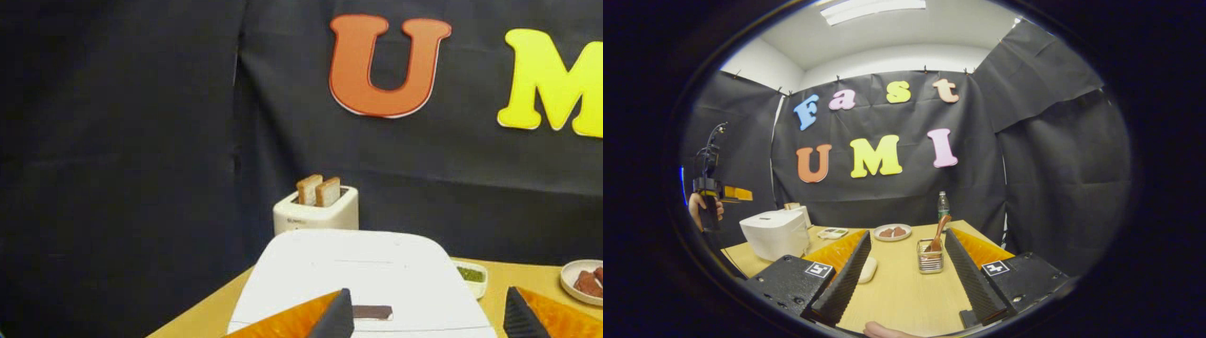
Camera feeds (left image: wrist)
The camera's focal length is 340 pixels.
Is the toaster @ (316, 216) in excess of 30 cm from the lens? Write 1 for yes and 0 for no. 1
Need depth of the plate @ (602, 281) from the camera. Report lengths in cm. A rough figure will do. roughly 41 cm
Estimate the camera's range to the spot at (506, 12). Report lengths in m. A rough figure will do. roughly 0.60 m
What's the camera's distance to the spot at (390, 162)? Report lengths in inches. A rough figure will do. roughly 30 in
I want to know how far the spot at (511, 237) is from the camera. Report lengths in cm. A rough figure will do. roughly 68 cm
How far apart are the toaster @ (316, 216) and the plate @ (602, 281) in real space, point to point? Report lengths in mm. roughly 564 mm
